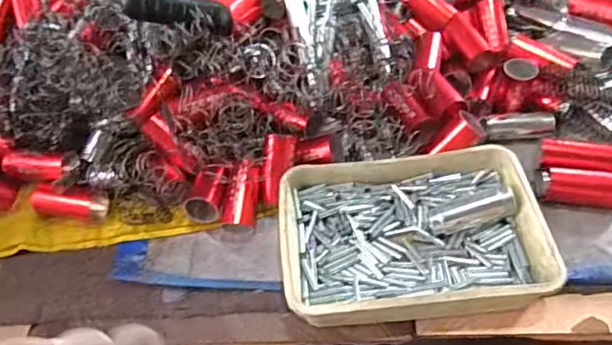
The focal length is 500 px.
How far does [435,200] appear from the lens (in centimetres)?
43.4

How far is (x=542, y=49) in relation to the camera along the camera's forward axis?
502 mm

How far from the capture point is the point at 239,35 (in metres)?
0.465

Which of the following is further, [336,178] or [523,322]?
[336,178]

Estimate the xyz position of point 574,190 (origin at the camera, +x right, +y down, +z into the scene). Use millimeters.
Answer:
(235, 16, 436)

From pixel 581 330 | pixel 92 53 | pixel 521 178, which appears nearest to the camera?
pixel 581 330

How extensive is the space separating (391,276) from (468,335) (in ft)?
0.232

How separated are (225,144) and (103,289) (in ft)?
0.524

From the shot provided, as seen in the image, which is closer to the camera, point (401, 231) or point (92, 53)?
point (401, 231)

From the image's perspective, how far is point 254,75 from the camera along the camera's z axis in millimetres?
461

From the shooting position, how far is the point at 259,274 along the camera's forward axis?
0.410 m

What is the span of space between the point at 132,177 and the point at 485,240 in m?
0.314

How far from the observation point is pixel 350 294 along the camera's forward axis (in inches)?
15.23

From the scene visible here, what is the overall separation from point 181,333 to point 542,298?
0.283 metres

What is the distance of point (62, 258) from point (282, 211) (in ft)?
0.674

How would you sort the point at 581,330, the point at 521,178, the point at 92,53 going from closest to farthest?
the point at 581,330, the point at 521,178, the point at 92,53

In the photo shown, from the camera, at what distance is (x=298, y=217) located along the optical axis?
0.425m

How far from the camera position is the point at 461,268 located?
15.62 inches

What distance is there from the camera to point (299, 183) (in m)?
0.438

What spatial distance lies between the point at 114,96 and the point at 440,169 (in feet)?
1.093

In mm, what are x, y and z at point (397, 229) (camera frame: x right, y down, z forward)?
(78, 48, 424)

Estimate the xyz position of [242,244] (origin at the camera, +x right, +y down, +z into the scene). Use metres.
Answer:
(-0.056, 0.064, 0.442)

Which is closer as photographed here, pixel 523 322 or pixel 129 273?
pixel 523 322
